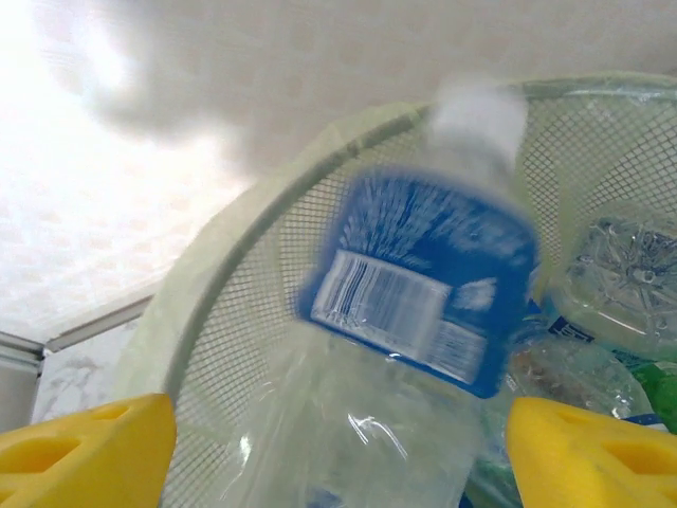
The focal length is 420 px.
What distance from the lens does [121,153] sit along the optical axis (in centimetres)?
42.0

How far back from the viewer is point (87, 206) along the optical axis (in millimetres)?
472

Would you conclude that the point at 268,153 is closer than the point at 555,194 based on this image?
No

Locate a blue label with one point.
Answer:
(422,287)

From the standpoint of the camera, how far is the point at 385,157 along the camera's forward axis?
194 mm

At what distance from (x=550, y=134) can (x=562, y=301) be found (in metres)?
0.07

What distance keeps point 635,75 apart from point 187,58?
0.33 metres

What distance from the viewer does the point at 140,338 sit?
0.563 ft

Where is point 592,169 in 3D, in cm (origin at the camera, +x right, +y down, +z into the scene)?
(11.0, -3.8, 17.9)

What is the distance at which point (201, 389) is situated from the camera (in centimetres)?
18.3

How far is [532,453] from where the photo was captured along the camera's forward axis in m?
0.08

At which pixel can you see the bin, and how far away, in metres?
[212, 280], 0.187 metres

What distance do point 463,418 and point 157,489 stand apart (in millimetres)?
157

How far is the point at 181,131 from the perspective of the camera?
412mm

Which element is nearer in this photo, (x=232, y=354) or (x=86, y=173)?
(x=232, y=354)

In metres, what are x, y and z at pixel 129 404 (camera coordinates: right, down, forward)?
(-0.042, 0.030, 0.083)

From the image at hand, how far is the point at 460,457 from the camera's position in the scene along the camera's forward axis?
20.7 centimetres

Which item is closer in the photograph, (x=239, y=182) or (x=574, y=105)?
(x=574, y=105)

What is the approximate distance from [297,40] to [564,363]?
324 millimetres
